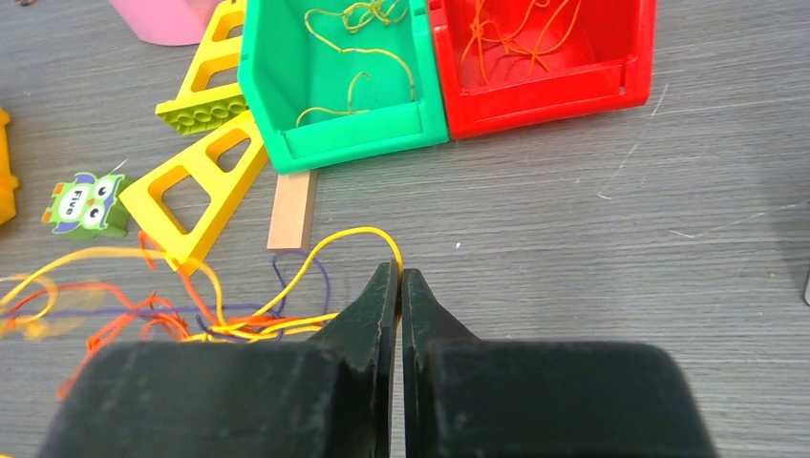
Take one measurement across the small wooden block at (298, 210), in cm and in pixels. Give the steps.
Physical span: about 2.9 cm
Edges: (273, 207), (313, 212)
Span in pixels = sqrt((313 - 273)^2 + (212 - 207)^2) = 40 px
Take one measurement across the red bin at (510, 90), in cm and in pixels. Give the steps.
Physical span: about 12.1 cm
Edges: (438, 69), (650, 69)
Span in pixels = 650 - 438 = 212 px
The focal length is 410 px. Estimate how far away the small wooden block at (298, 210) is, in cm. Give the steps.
Distance from the camera = focal length * physical span / span in pixels = 410 * 2.9 / 40 = 29.7 cm
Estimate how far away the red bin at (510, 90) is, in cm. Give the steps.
Distance from the camera = focal length * physical span / span in pixels = 410 * 12.1 / 212 = 23.4 cm
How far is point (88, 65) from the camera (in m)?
0.421
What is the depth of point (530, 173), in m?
0.273
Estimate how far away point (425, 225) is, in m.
0.276
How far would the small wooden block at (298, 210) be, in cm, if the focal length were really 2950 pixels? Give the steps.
Distance from the camera = focal length * physical span / span in pixels = 2950 * 2.9 / 40 = 213.9 cm
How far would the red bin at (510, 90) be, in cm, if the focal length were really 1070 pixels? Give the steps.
Distance from the camera = focal length * physical span / span in pixels = 1070 * 12.1 / 212 = 61.1 cm
